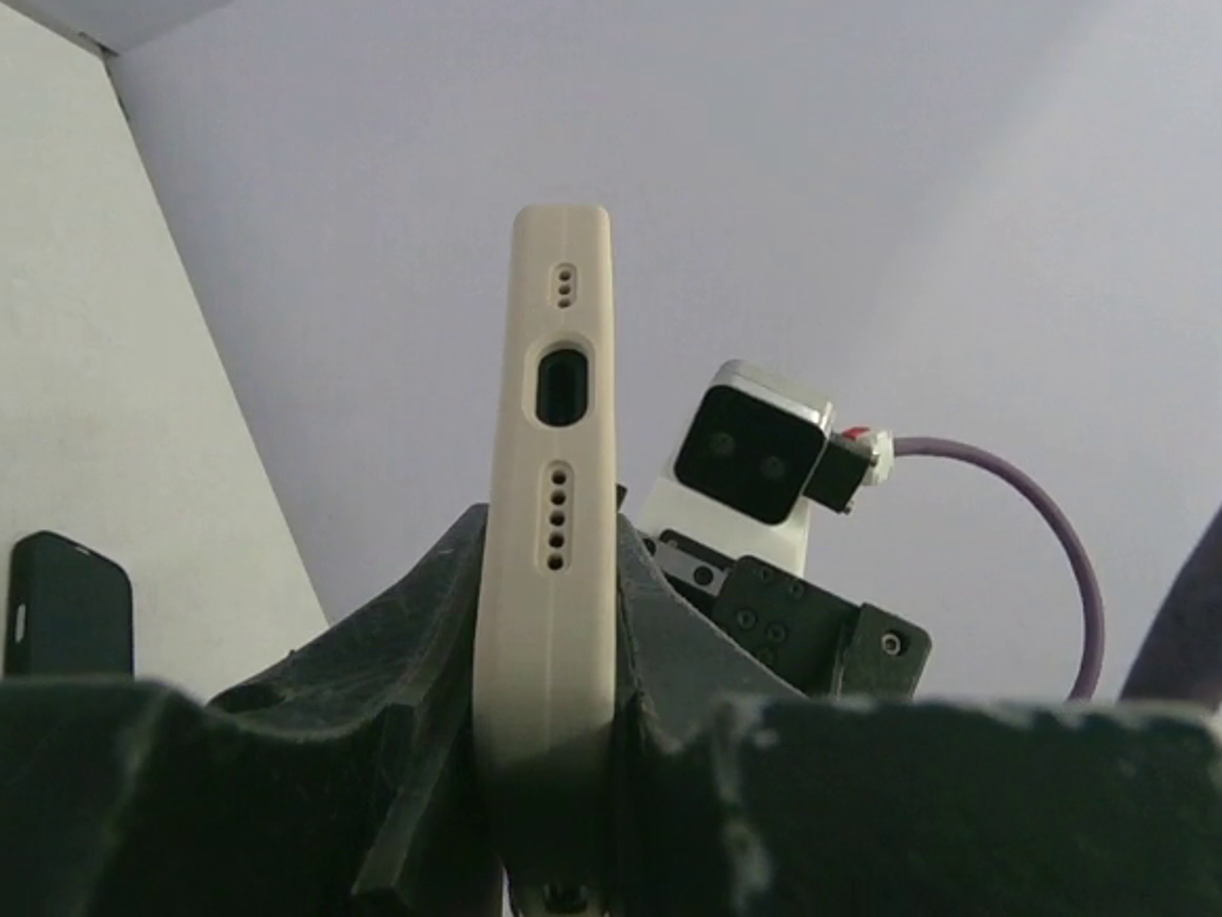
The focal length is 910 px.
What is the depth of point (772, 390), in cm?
29.2
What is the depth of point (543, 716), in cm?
8.5
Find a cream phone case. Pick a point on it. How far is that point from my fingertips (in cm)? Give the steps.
Where the fingertips would meet: pixel (552, 527), depth ≈ 14.9 cm
Cream phone case: pixel (541, 674), depth ≈ 8.7 cm
Ahead = object depth - fingertip depth = 8.7 - 14.9 = -6.2 cm
Right of the fingertips ≈ 0.1 cm
Down from the fingertips ≈ 0.7 cm
Distance = √(ahead² + right² + down²) = √((-6.2)² + 0.1² + 0.7²) = 6.2 cm
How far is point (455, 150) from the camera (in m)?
0.789
